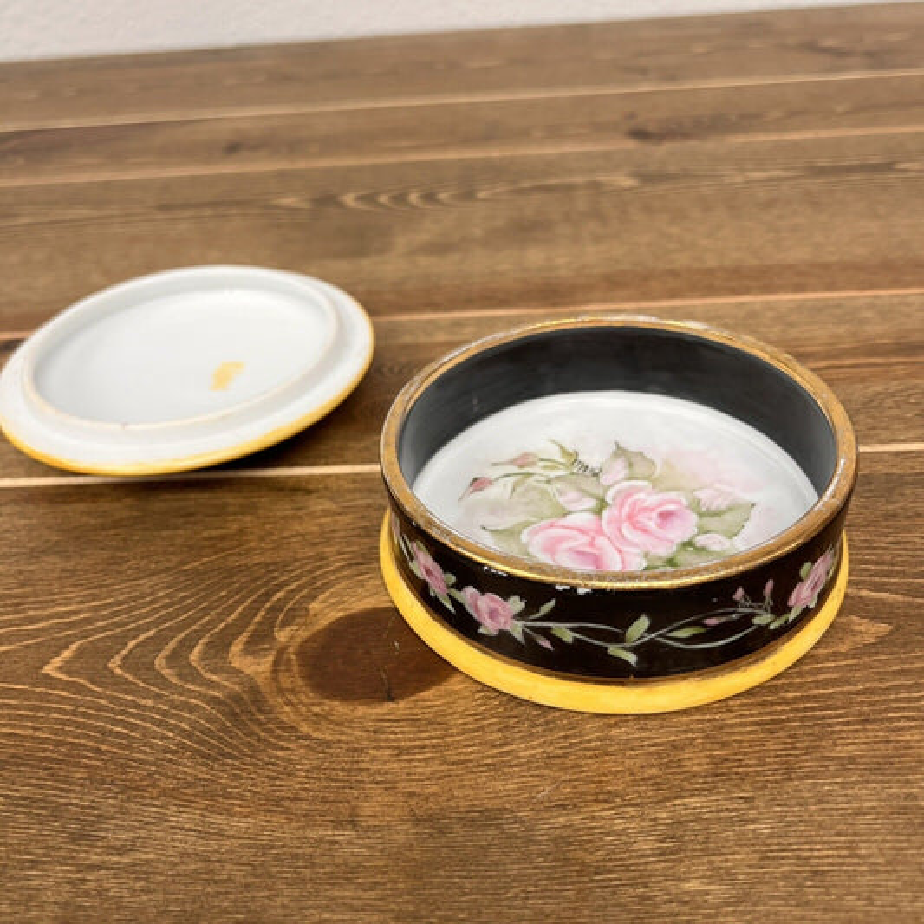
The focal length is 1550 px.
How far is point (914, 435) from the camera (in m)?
0.460
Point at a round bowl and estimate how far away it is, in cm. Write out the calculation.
Location: (616, 512)
Edge pixels: (390, 508), (845, 515)
Span in the image = √((845 - 390)² + (515 - 508)²) = 455 px
Physical span ≈ 12.0 cm
Depth = focal length · physical span / span in the image = 1550 · 12.0 / 455 = 40.9 cm
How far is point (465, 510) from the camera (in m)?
0.423
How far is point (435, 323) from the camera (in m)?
0.542
